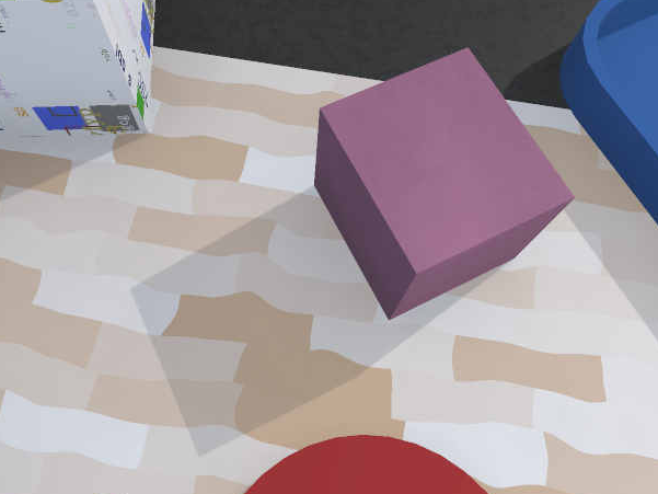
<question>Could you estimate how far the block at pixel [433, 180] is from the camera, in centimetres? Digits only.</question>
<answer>17.9</answer>
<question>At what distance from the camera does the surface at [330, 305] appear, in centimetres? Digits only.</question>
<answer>21.7</answer>
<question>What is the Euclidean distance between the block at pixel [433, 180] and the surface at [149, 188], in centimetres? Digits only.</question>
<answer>11.1</answer>
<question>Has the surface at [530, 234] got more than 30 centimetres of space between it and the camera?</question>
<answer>no</answer>
